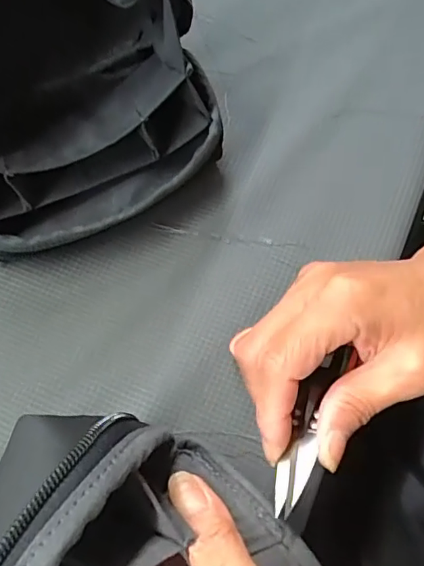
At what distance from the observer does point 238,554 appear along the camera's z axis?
17.8cm

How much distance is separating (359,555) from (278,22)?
37.5 cm

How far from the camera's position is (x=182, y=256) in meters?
0.312

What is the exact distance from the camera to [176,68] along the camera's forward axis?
0.887 ft

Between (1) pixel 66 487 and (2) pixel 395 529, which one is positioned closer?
(1) pixel 66 487

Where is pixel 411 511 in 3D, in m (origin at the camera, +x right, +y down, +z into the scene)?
(0.143, 0.163, 0.373)

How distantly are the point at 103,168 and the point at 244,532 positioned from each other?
20.5 centimetres

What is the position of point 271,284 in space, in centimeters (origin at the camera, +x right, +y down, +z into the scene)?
(3.5, 0.1, 30.5)

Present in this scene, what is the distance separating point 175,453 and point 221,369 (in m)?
0.076

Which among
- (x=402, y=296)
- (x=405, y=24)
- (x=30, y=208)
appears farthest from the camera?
(x=405, y=24)

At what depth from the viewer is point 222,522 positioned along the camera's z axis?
19.0 centimetres

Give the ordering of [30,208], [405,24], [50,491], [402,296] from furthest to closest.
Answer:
[405,24] → [30,208] → [402,296] → [50,491]

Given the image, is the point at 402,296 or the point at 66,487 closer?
the point at 66,487

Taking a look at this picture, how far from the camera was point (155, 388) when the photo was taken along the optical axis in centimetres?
28.7

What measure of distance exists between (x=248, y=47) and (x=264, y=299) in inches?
7.63

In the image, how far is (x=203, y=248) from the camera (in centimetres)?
31.1

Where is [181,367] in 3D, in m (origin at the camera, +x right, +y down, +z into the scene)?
(-0.017, 0.048, 0.292)

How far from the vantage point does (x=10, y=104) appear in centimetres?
28.7

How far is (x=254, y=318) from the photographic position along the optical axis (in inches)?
11.79

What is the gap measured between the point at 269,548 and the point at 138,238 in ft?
0.614

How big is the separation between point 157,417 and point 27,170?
0.495 ft

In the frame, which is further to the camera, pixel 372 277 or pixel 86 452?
pixel 372 277

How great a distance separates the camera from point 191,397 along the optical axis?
0.940ft
